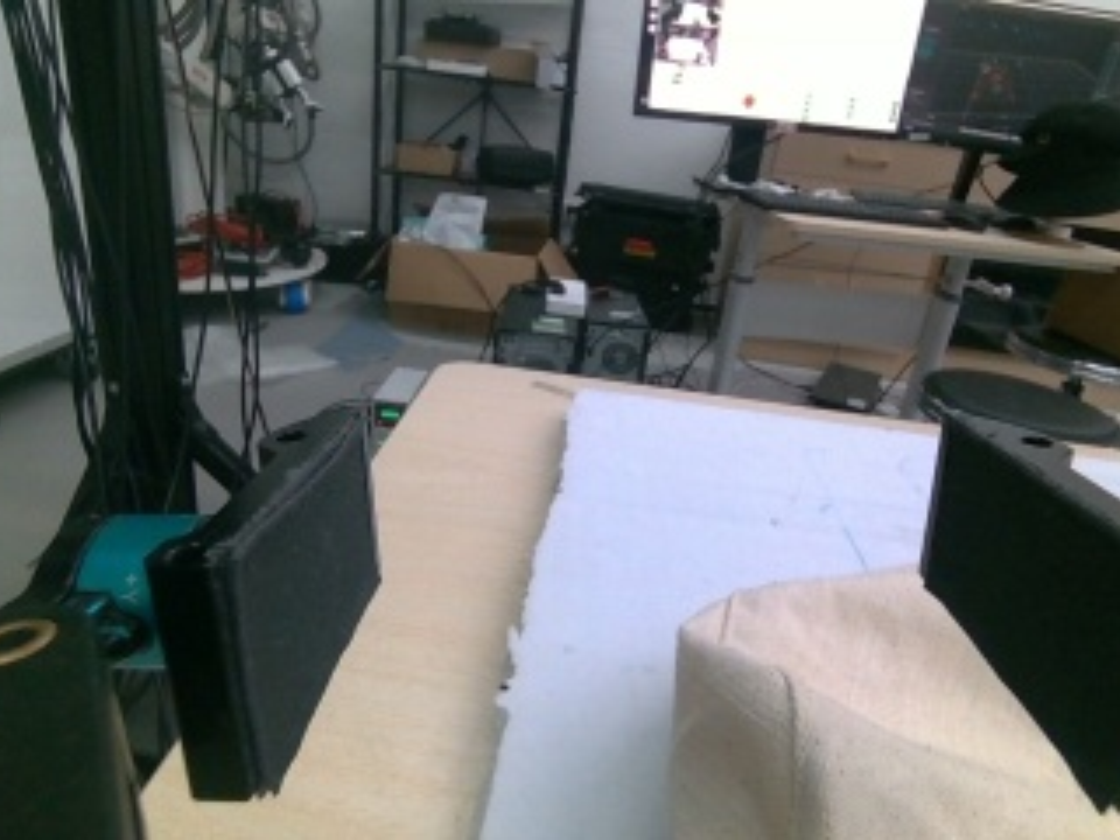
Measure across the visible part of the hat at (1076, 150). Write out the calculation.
True span: about 20.9 cm
Edges: (1076, 106), (1076, 215)
Apparent span = 215 - 106 = 109 px
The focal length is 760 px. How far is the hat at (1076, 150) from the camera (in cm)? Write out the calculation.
Depth = focal length * true span / apparent span = 760 * 20.9 / 109 = 145.7 cm
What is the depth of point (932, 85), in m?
1.766
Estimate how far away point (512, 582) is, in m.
0.306
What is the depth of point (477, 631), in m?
0.275
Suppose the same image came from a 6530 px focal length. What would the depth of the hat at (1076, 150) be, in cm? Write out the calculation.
Depth = focal length * true span / apparent span = 6530 * 20.9 / 109 = 1252.1 cm
